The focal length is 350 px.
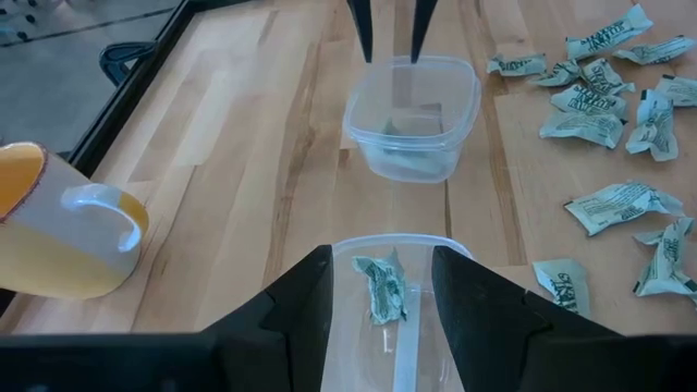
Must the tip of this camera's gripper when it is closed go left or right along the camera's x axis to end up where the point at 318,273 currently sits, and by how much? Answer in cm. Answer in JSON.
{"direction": "left", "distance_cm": 1.8}

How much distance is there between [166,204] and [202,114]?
11.7 cm

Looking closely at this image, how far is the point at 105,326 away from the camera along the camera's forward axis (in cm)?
25.7

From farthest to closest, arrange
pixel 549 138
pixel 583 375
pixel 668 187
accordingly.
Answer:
pixel 549 138
pixel 668 187
pixel 583 375

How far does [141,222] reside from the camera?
0.779ft

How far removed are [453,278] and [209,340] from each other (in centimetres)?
6.6

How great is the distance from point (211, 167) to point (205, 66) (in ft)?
0.604

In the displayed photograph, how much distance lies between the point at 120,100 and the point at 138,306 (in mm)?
276

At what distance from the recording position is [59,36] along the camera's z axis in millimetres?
3036

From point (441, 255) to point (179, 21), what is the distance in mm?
574

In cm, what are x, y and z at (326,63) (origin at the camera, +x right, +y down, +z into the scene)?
(-2.8, -14.8, 38.3)

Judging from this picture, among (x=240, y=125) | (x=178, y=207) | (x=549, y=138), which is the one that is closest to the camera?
(x=549, y=138)

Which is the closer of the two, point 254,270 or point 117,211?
point 117,211

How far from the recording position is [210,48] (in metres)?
0.465

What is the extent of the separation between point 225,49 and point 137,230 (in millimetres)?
303

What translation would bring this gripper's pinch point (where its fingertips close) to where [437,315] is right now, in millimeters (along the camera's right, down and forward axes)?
(40, 49, 98)

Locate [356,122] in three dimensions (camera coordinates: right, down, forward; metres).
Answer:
(0.004, -0.056, 0.255)

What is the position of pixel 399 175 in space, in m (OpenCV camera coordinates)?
(0.036, -0.018, 0.269)

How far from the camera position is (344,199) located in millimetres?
272

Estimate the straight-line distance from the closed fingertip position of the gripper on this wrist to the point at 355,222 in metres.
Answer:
0.148

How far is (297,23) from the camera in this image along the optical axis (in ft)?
1.470

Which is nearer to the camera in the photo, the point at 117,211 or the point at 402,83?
the point at 117,211

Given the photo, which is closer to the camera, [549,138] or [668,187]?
[668,187]

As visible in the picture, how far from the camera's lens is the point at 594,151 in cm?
24.4

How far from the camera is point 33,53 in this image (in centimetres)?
291.3

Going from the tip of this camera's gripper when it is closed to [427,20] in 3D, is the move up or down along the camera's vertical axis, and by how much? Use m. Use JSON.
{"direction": "up", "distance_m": 0.125}

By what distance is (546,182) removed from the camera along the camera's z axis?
240 millimetres
